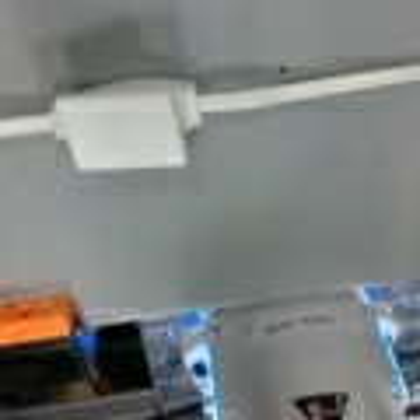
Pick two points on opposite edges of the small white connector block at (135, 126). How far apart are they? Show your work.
Actual size: about 5.2 cm
Opposite edges: (57, 126), (194, 126)
Size in the image = 194 - 57 = 137 px
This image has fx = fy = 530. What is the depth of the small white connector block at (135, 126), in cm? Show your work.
Depth = focal length * actual size / size in the image = 530 * 5.2 / 137 = 20.1 cm
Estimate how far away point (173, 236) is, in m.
0.261
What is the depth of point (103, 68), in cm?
20.9
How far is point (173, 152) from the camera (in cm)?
20.3
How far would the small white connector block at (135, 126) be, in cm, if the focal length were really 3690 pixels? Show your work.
Depth = focal length * actual size / size in the image = 3690 * 5.2 / 137 = 140.1 cm
